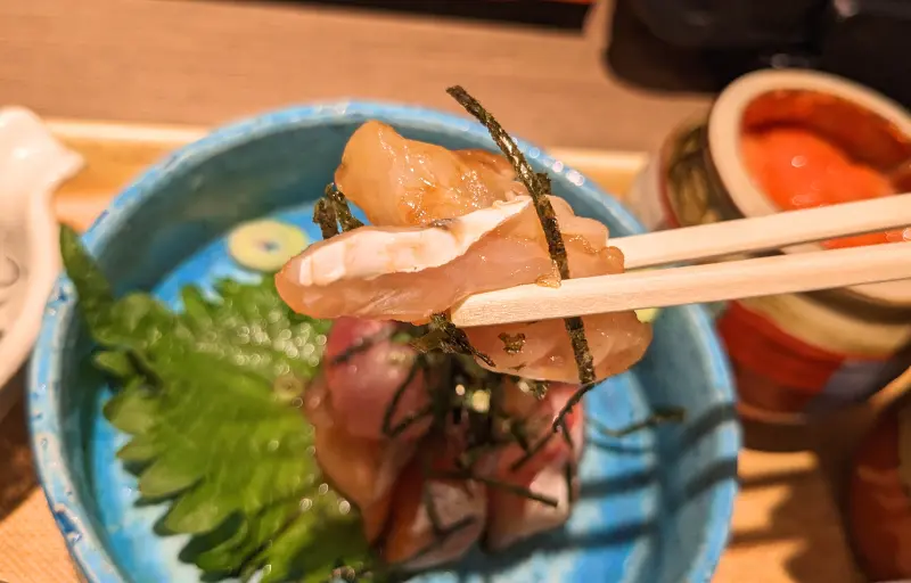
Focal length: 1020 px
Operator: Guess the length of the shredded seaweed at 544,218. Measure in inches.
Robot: 1.8 inches
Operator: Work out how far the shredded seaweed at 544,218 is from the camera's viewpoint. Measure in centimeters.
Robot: 14.1 centimeters
